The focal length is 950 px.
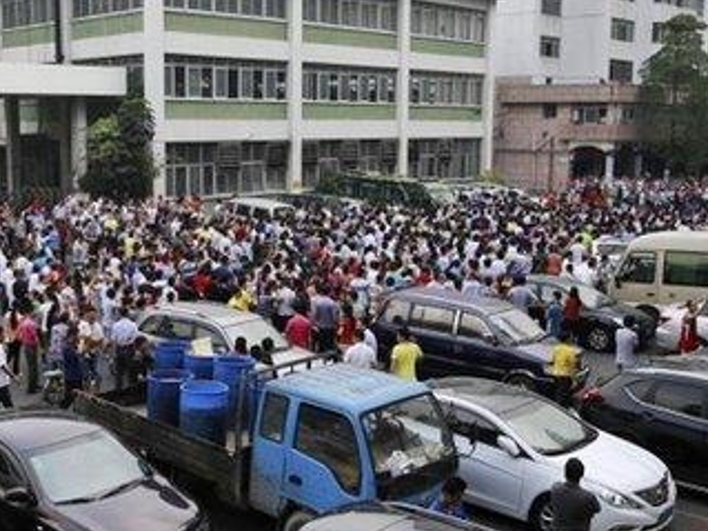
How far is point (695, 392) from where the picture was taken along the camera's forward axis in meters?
11.7

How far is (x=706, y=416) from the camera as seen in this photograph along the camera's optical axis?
11.6 m

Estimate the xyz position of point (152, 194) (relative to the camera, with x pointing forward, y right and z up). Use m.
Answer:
(38.38, -8.28, 2.91)

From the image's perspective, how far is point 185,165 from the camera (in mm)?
41908

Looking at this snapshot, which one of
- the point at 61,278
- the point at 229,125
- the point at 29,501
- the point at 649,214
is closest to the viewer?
the point at 29,501

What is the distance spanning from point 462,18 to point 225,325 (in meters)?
46.0

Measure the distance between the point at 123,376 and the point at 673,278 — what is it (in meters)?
12.7

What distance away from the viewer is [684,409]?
11764 millimetres

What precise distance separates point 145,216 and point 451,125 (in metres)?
30.0

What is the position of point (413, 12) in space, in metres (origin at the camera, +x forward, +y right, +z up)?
(52.43, 3.18, 13.74)

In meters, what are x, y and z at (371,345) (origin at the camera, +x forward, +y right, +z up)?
(13.45, 0.24, -1.13)

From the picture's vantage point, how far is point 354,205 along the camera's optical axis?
34.9 meters

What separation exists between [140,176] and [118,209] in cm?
628

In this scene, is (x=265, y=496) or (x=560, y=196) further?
(x=560, y=196)

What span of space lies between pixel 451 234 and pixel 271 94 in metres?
21.3

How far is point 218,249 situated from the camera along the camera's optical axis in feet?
75.4

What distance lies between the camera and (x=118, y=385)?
14.0m

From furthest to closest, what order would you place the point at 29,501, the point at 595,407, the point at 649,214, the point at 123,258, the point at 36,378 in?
1. the point at 649,214
2. the point at 123,258
3. the point at 36,378
4. the point at 595,407
5. the point at 29,501

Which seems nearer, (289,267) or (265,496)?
(265,496)

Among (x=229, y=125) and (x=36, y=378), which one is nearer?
(x=36, y=378)

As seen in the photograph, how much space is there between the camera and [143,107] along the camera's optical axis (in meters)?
38.0

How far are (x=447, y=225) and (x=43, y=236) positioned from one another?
1139cm

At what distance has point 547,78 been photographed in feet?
222
